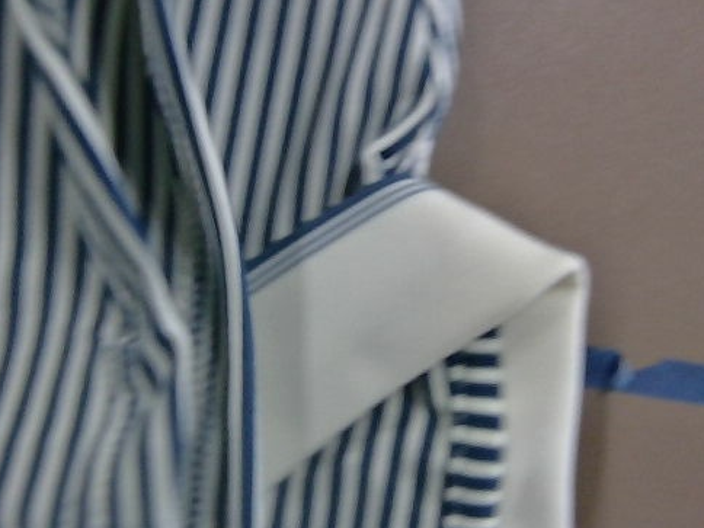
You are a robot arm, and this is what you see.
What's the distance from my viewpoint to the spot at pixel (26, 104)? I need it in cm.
13.7
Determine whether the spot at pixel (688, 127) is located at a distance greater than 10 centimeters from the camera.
yes
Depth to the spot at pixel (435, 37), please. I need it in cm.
14.6
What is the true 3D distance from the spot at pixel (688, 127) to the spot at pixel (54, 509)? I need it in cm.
16.3
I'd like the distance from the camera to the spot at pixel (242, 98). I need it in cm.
14.3
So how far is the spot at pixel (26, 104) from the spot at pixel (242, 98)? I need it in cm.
4.3
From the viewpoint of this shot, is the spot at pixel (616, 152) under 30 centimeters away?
yes
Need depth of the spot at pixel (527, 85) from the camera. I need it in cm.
15.4
